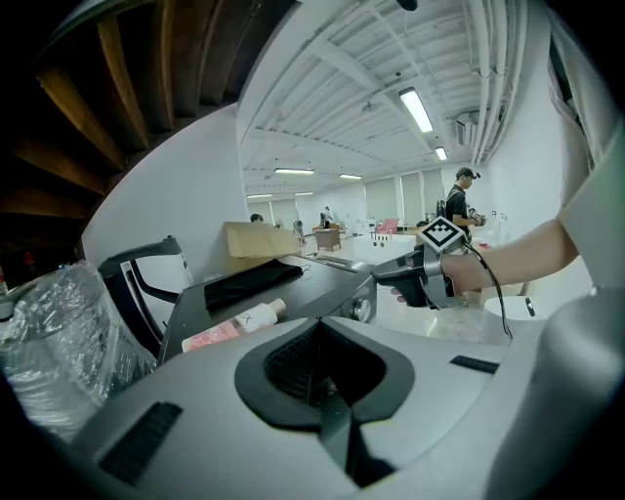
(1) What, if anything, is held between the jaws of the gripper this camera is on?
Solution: Nothing that can be seen
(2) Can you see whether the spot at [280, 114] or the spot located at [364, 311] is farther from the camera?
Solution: The spot at [280, 114].
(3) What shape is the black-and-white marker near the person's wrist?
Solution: Square
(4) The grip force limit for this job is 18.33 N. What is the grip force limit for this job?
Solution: The grip force limit is 18.33 N.
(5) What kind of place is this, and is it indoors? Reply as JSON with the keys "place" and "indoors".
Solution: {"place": "large white-walled workspace", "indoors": true}
